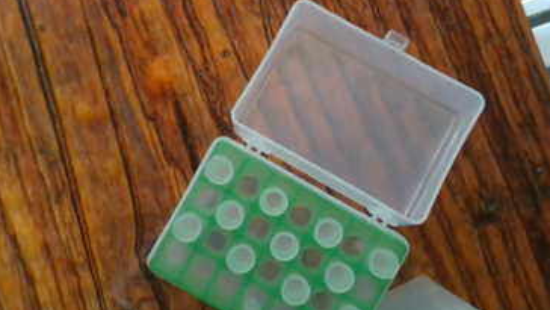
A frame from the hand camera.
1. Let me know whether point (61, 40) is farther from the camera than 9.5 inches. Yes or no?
yes
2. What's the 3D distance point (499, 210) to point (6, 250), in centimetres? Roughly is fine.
37 centimetres
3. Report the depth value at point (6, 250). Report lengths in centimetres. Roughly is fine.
51 centimetres
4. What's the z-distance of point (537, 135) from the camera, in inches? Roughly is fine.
20 inches
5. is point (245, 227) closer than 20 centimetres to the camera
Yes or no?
no
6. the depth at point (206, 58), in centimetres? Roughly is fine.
52 centimetres
